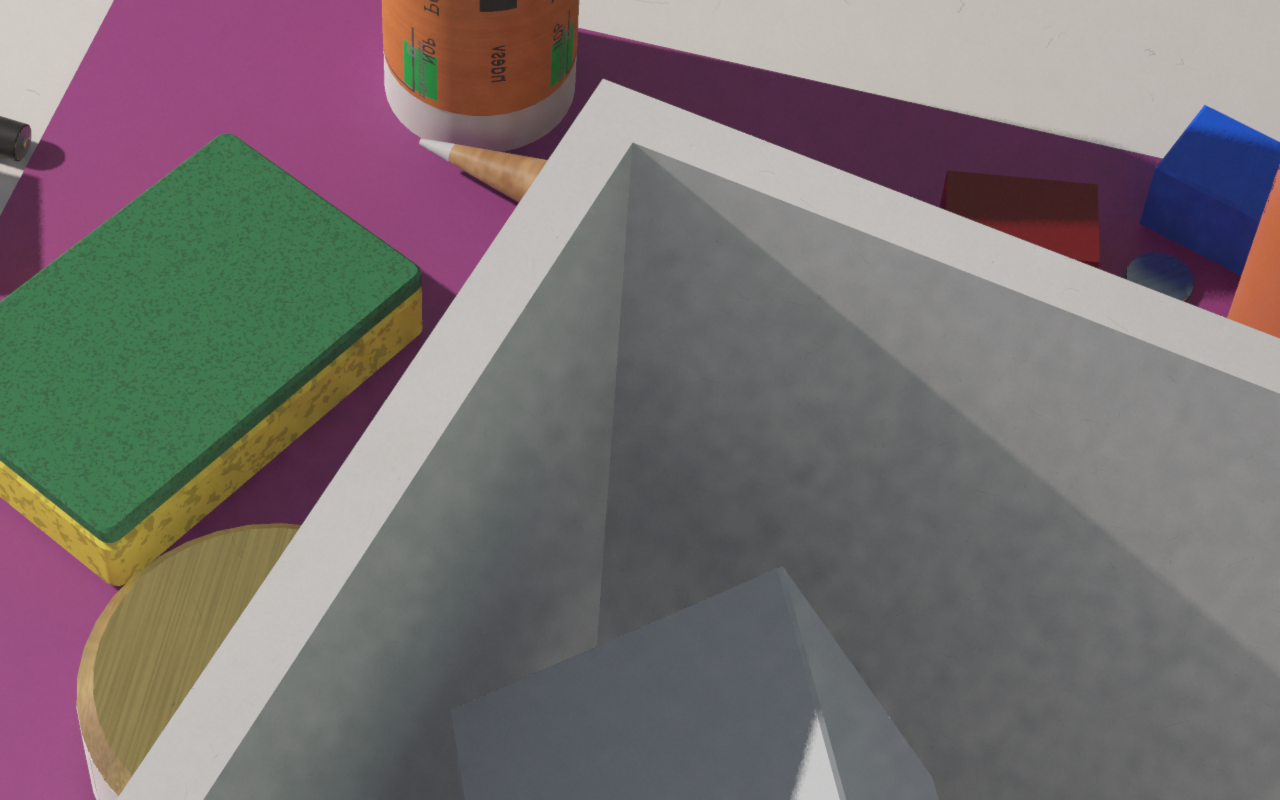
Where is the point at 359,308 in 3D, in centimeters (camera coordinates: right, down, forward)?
(-7.0, -2.3, 71.2)

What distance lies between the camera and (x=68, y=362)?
2.287 ft

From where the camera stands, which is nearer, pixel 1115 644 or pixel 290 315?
pixel 1115 644

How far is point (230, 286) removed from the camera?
714 mm

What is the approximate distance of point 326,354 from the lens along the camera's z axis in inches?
27.69

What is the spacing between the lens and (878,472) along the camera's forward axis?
526mm

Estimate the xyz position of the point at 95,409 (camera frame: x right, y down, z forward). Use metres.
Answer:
(-0.131, 0.002, 0.689)

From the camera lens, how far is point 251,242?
72.3 cm

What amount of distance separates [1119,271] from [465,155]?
0.580 feet

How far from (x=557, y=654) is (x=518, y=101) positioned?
0.224 m

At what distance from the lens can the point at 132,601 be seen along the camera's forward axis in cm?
64.5

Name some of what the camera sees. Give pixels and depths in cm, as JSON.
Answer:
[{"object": "sponge", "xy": [187, 352], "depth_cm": 70.1}]

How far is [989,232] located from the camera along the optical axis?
0.480 m

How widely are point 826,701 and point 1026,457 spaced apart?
0.062 metres

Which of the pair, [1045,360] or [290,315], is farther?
[290,315]

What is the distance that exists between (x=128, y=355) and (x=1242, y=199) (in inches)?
11.40

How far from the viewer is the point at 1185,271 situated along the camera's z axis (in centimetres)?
76.3

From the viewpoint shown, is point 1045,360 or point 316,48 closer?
point 1045,360
